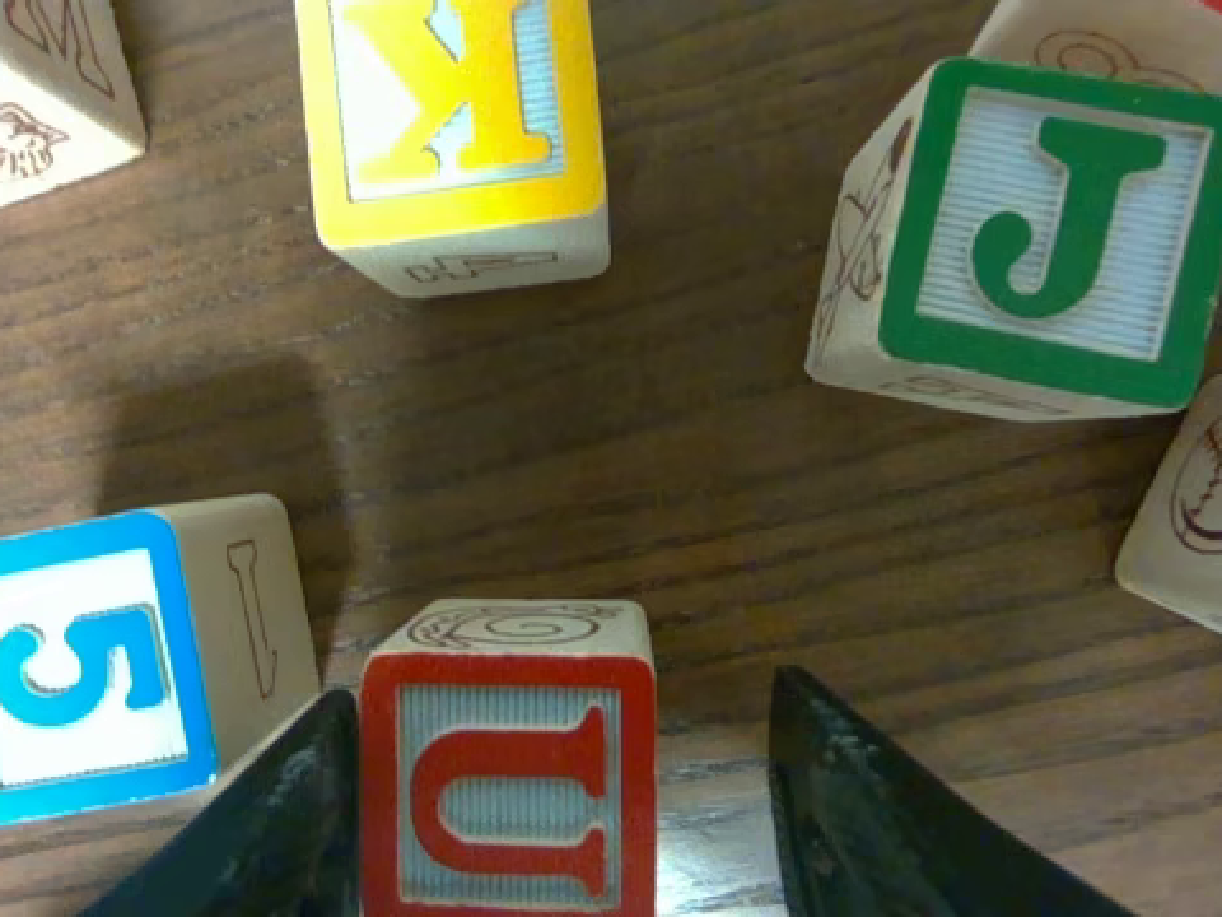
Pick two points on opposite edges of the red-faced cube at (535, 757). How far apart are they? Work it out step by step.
True span ~ 2.9 cm
Edge pixels: (362, 757), (655, 757)
Span in pixels = 655 - 362 = 293 px
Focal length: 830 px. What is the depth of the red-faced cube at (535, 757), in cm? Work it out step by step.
Depth = focal length * true span / span in pixels = 830 * 2.9 / 293 = 8.2 cm
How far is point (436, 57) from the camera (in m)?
0.083
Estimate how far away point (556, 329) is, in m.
0.112
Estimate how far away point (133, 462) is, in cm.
11.8
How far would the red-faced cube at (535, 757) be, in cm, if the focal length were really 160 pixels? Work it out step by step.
Depth = focal length * true span / span in pixels = 160 * 2.9 / 293 = 1.6 cm
